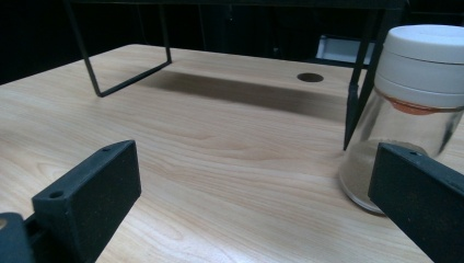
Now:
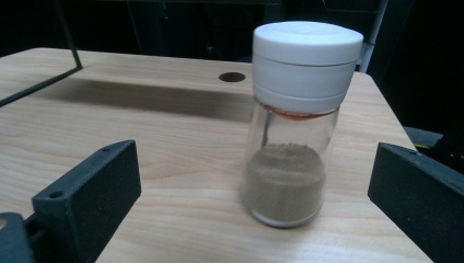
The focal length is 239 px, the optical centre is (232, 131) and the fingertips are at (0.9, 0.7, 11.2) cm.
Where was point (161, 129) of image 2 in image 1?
[251, 119]
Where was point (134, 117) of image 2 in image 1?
[224, 107]
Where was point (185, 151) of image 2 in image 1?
[276, 140]
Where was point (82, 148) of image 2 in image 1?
[187, 129]
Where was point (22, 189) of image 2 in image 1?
[148, 155]
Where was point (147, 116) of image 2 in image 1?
[235, 107]
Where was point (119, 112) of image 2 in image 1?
[210, 101]
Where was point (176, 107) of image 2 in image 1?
[260, 101]
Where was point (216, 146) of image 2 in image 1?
[303, 138]
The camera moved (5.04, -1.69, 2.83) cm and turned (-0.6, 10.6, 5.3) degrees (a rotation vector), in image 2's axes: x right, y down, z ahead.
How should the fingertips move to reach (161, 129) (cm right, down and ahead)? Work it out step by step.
In image 1: (251, 119)
Lens distortion: small
With the camera's turn undone = (251, 119) rotated by (0.6, -10.6, -5.3) degrees = (205, 117)
Parallax in x = 205 − 161 = 44 px
Pixels from centre = 205 − 232 = -27 px
Depth = (focal length × move right − pixels from centre × move ahead) / parallax = (239 × 5.04 − (-27) × 2.83) / 44 = (1204.56 − (-76.41)) / 44 = 1280.97 / 44 = 29.1 cm
Right of the camera = (x − centre x) × depth / focal length = (161 − 232) × 29.1 / 239 = -8.6 cm
Down from the camera = (y − centre y) × depth / focal length = (129 − 131) × 29.1 / 239 = -0.2 cm
From the fingertips = (right, down, depth) − fingertips = (-8.6, -0.2, 29.1) − (0.9, 0.7, 11.2) = (-9.5, -0.9, 17.9) cm
Between the fingers? no
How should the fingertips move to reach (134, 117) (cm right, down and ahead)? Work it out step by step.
In image 1: (224, 107)
Lens distortion: small
With the camera's turn undone = (224, 107) rotated by (0.6, -10.6, -5.3) degrees = (177, 107)
Parallax in x = 177 − 134 = 43 px
Pixels from centre = 177 − 232 = -55 px
Depth = (focal length × move right − pixels from centre × move ahead) / parallax = (239 × 5.04 − (-55) × 2.83) / 43 = (1204.56 − (-155.65)) / 43 = 1360.21 / 43 = 31.6 cm
Right of the camera = (x − centre x) × depth / focal length = (134 − 232) × 31.6 / 239 = -13.0 cm
Down from the camera = (y − centre y) × depth / focal length = (117 − 131) × 31.6 / 239 = -1.9 cm
From the fingertips = (right, down, depth) − fingertips = (-13.0, -1.9, 31.6) − (0.9, 0.7, 11.2) = (-13.9, -2.6, 20.4) cm
Between the fingers? no
